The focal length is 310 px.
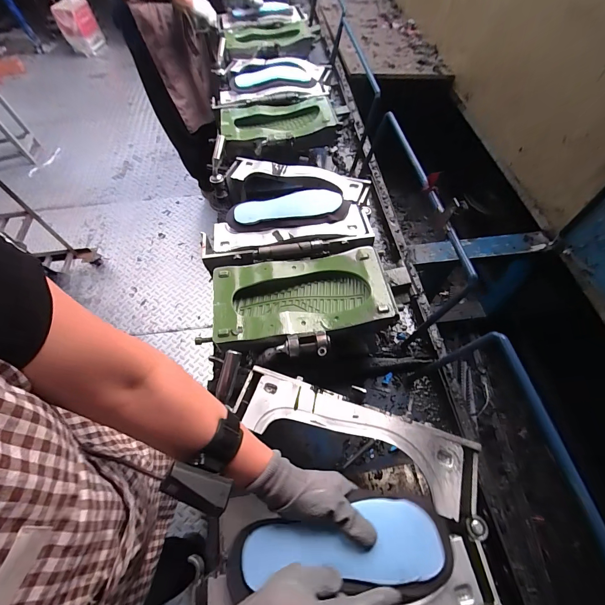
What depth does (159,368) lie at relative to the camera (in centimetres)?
33.4

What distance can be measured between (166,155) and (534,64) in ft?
6.862

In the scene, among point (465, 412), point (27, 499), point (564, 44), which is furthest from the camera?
point (564, 44)

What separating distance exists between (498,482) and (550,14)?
162.6 centimetres

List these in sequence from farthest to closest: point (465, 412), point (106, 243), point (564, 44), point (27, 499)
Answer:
point (106, 243), point (564, 44), point (465, 412), point (27, 499)

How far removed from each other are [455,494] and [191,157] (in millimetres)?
1868

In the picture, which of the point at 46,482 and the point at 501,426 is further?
the point at 501,426

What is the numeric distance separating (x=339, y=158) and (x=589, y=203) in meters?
0.728

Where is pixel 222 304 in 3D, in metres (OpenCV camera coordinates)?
(-0.152, 0.003, 0.587)

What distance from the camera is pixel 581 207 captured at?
86.9cm

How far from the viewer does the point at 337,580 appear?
35.1 centimetres

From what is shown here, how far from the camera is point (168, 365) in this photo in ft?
1.140

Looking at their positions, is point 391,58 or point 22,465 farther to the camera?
point 391,58

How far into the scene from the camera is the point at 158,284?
1650 millimetres

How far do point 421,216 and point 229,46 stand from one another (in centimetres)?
122.7

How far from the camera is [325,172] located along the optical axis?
774mm

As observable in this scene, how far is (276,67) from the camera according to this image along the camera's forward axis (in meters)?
1.048

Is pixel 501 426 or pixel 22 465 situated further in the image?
pixel 501 426

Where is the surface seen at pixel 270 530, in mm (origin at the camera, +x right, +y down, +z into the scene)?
(-40, 290, 392)

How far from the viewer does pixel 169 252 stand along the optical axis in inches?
69.17

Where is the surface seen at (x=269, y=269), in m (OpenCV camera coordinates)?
(-0.069, -0.068, 0.632)

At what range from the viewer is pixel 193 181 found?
2029 mm

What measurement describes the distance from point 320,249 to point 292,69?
0.777 m
